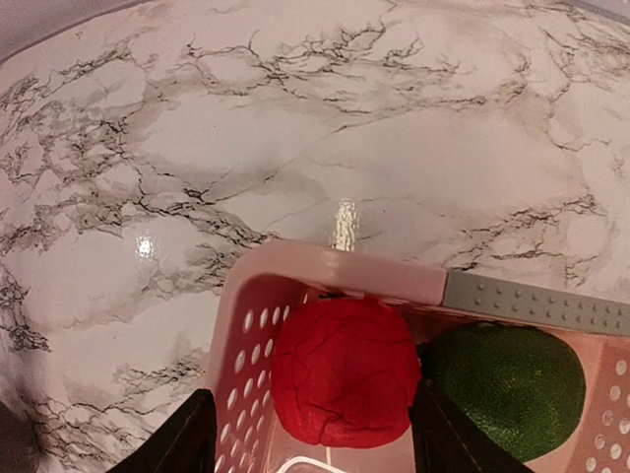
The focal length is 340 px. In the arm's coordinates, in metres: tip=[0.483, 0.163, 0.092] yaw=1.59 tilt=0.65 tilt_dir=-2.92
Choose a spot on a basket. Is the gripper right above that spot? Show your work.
Basket: at (281, 275)
Where the gripper would land: (318, 389)
Offset right in the image: about -0.007 m
Offset up in the image: about 0.040 m
Image right, in the arm's axes = (cos(yaw), sin(yaw)) = (cos(1.59), sin(1.59)) = (-0.019, 1.000)
Image up, in the arm's axes = (-sin(yaw), cos(yaw)) = (-1.000, -0.019)
Move = offset right * image right + offset up * image up = -0.007 * (-0.019, 1.000) + 0.040 * (-1.000, -0.019) = (-0.040, -0.008) m
Goal = tip + move = (0.483, 0.163) + (-0.040, -0.008) = (0.443, 0.155) m
Length of the move = sqrt((-0.040)^2 + (-0.008)^2) = 0.041 m
Lined up (within 0.02 m)? 0.041 >= 0.02, so no
